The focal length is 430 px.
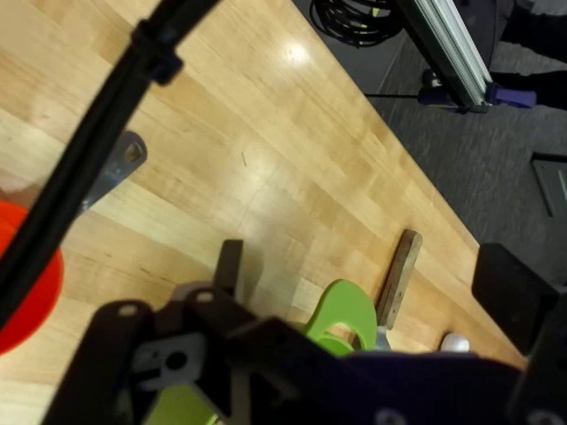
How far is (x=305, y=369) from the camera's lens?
0.271 ft

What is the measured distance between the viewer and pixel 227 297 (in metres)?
0.115

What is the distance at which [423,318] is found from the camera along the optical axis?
576mm

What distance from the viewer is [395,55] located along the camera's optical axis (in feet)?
6.848

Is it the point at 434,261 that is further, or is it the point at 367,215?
the point at 434,261

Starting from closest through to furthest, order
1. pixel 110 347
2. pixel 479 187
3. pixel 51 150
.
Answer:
pixel 110 347, pixel 51 150, pixel 479 187

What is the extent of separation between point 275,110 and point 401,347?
364 mm

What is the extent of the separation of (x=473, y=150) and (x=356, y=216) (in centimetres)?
266.3

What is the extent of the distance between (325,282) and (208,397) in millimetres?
314

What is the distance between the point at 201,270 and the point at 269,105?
0.134 meters

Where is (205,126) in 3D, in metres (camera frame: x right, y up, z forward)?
(-0.053, 0.059, 0.297)

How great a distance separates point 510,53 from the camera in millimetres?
2733

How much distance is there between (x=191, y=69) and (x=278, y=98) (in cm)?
7.8

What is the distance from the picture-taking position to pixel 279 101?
33.7cm

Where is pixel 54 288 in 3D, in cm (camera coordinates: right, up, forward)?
(-11.6, -3.8, 21.9)

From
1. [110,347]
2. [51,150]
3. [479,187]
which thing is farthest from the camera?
[479,187]

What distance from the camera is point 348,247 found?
0.433 meters

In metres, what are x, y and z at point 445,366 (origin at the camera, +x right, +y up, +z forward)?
(0.035, -0.033, 0.093)

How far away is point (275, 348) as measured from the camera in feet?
0.290

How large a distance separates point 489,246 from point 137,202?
0.206 metres

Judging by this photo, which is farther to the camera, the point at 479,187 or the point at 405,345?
the point at 479,187

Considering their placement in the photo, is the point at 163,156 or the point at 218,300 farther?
the point at 163,156

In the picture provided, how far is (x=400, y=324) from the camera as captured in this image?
53.3 centimetres
